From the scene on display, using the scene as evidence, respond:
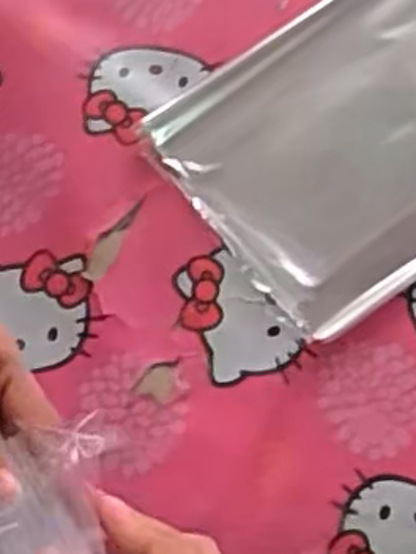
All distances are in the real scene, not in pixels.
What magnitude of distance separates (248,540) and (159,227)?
0.621 ft

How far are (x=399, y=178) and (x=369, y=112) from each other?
0.049 meters

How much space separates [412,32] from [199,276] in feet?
0.723

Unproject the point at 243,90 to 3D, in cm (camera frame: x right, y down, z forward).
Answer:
(2.3, -12.0, 62.6)

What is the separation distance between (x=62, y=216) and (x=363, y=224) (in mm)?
184

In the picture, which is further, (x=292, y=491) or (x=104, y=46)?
(x=104, y=46)

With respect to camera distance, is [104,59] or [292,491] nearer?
[292,491]

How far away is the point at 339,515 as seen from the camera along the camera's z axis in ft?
1.805

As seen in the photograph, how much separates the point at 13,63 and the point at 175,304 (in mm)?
193

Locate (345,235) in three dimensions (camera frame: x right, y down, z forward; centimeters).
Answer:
(8.4, -2.6, 59.8)

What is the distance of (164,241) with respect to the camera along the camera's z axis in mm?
593

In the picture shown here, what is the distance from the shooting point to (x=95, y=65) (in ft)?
2.064

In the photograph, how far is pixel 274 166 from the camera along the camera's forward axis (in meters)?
0.611

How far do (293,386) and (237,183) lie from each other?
130mm

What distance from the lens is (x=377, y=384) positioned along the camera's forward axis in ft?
1.876

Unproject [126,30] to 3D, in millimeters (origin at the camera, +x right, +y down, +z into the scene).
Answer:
(-54, -164, 644)

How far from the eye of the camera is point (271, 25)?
64.1 centimetres

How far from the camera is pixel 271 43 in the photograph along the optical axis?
25.01 inches

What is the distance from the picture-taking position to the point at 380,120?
625mm

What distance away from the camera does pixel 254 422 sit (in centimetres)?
56.4
